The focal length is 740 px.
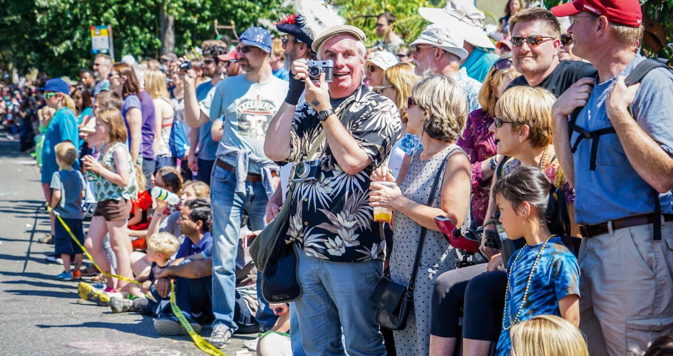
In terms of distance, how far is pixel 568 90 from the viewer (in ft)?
10.2

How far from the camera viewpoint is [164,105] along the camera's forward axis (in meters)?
9.79

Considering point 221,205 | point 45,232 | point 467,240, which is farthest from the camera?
point 45,232

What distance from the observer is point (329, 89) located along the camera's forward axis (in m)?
3.83

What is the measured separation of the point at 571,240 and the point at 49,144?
7.89 m

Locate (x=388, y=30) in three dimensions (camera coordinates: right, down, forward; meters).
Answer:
(0.76, -2.14, 10.69)

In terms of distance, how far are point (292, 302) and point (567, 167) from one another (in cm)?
164

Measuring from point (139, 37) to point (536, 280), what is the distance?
23024 millimetres

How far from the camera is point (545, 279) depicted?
9.78 ft

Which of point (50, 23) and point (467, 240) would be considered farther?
point (50, 23)

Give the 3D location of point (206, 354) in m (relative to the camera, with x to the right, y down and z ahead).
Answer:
(-0.98, 1.33, 5.57)

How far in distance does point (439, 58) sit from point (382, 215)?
1.89 m

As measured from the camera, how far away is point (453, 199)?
3.63m

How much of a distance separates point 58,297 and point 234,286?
2.58 m

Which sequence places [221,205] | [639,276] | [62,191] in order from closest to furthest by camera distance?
[639,276]
[221,205]
[62,191]

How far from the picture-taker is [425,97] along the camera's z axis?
3.76 m

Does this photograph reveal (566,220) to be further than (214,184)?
No

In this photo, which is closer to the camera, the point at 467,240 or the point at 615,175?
the point at 615,175

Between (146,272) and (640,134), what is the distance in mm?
5870

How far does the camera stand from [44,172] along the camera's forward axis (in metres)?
9.84

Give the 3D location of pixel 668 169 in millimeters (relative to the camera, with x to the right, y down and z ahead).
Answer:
(1261, -32, 2803)

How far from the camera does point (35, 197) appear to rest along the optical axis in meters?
15.1

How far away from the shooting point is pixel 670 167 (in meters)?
2.80
